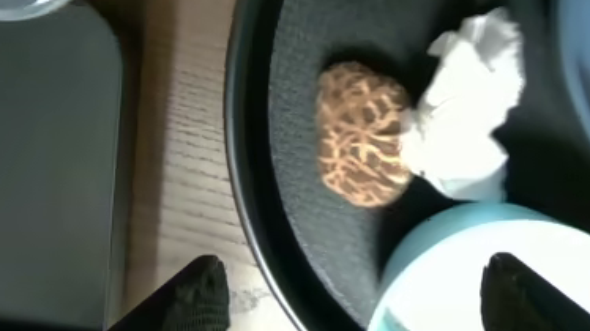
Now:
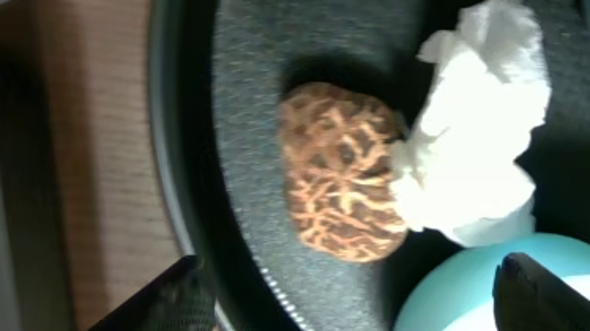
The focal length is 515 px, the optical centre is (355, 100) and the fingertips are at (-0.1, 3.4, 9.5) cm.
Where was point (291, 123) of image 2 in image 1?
[330, 88]
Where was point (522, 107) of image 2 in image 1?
[502, 92]
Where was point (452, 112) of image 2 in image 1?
[450, 89]
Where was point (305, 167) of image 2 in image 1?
[336, 122]
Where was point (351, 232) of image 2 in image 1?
[363, 178]
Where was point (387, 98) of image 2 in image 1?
[401, 80]
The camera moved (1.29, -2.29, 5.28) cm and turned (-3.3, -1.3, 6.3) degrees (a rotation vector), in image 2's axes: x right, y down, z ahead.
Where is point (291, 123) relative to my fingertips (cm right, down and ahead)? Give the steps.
In image 1: (330, 88)
Lens distortion: small
Corrected for the turn = (330, 88) rotated by (3.3, 1.3, -6.3) degrees = (339, 61)
Disparity in y = 61 − 123 = -62 px
Pixels from centre = 61 − 100 = -39 px
Depth = (focal length × move down − pixels from centre × move ahead) ÷ disparity = (515 × (-2.29) − (-39) × 5.28) ÷ (-62) = (-1179.35 − (-205.92)) ÷ (-62) = -973.43 ÷ (-62) = 15.7 cm
Right of the camera = (x − centre x) × depth ÷ focal length = (291 − 355) × 15.7 ÷ 515 = -2.0 cm
Down from the camera = (y − centre y) × depth ÷ focal length = (123 − 100) × 15.7 ÷ 515 = 0.7 cm
Offset = (right, down, depth) − fingertips = (-2.0, 0.7, 15.7) − (-0.1, 3.4, 9.5) = (-1.9, -2.7, 6.2) cm
Between the fingers? no
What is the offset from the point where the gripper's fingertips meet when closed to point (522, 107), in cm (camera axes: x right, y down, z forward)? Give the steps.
In image 1: (502, 92)
Lens distortion: small
Corrected for the turn = (502, 92) rotated by (3.3, 1.3, -6.3) degrees = (512, 45)
Disparity in y = 45 − 107 = -62 px
Pixels from centre = 45 − 100 = -55 px
Depth = (focal length × move down − pixels from centre × move ahead) ÷ disparity = (515 × (-2.29) − (-55) × 5.28) ÷ (-62) = (-1179.35 − (-290.4)) ÷ (-62) = -888.95 ÷ (-62) = 14.3 cm
Right of the camera = (x − centre x) × depth ÷ focal length = (522 − 355) × 14.3 ÷ 515 = 4.6 cm
Down from the camera = (y − centre y) × depth ÷ focal length = (107 − 100) × 14.3 ÷ 515 = 0.2 cm
Offset = (right, down, depth) − fingertips = (4.6, 0.2, 14.3) − (-0.1, 3.4, 9.5) = (4.7, -3.2, 4.8) cm
Between the fingers? no
